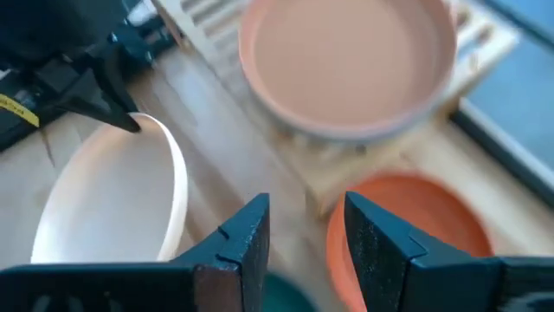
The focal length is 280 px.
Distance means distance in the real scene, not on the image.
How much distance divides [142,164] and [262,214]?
0.678 feet

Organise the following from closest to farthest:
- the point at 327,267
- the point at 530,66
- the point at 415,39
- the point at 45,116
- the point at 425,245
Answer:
the point at 425,245, the point at 415,39, the point at 327,267, the point at 45,116, the point at 530,66

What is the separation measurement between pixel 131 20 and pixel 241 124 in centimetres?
31.8

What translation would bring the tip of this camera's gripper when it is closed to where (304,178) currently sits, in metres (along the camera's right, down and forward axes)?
(0.009, 0.000, 0.131)

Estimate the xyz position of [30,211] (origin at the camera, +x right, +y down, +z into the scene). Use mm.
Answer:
(-391, 85, 432)

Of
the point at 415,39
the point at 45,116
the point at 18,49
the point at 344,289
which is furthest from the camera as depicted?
the point at 45,116

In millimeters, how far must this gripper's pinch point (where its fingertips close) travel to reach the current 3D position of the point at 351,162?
142

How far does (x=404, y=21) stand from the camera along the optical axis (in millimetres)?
257

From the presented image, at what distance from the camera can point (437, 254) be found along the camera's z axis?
0.201 feet

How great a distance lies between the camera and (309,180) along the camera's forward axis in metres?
0.239

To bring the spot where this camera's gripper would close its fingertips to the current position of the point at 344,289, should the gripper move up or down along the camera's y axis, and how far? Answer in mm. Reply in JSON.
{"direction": "down", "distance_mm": 142}

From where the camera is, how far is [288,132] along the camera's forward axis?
0.837 ft

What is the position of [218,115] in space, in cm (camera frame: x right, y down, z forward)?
(-10.5, -6.7, 46.4)

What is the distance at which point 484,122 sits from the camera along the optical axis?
0.403 m

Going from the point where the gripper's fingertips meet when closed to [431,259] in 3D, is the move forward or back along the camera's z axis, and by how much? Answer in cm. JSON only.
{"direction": "back", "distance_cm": 5.0}

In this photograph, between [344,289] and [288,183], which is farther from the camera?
[288,183]

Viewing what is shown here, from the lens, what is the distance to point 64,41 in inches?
7.46

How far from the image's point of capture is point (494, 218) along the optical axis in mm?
371

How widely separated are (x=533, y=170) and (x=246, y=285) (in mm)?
467

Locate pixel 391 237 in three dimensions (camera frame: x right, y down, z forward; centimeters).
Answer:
(2.7, 2.0, 7.0)

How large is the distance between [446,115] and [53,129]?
649 millimetres

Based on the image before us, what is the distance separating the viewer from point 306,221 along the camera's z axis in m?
0.392

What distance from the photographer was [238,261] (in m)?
0.058

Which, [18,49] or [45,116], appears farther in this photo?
[45,116]

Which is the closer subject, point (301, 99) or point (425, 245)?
point (425, 245)

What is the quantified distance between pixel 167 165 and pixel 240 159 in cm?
20.2

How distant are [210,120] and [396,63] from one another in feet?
1.008
